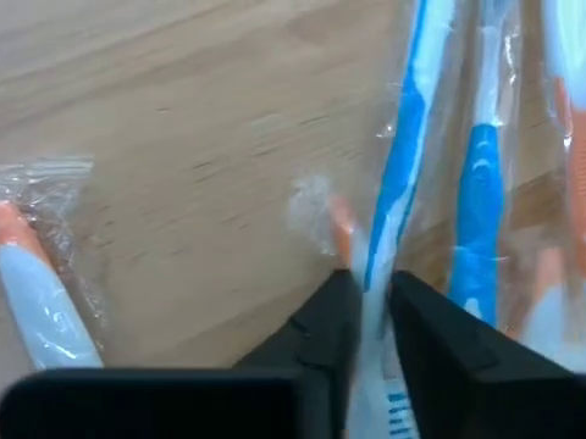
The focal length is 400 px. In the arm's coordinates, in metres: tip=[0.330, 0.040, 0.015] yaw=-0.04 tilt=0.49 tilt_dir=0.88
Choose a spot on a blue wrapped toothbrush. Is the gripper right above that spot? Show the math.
Blue wrapped toothbrush: pixel (401, 183)
Spot straight below the gripper: (368, 291)
Gap right in the image ≈ 0.007 m
Gap up in the image ≈ 0.029 m
Image right, in the arm's axes = (cos(yaw), sin(yaw)) = (cos(-0.04), sin(-0.04)) = (0.999, -0.040)
Image up, in the arm's axes = (-sin(yaw), cos(yaw)) = (0.040, 0.999)
Move = gap right × image right + gap up × image up = 0.007 × (0.999, -0.040) + 0.029 × (0.040, 0.999) = (0.008, 0.029) m
Goal = tip + move = (0.330, 0.040) + (0.008, 0.029) = (0.338, 0.069) m
Length of the move = √(0.008² + 0.029²) = 0.030 m
Lined up (within 0.02 m)? 0.030 ≥ 0.02, so no
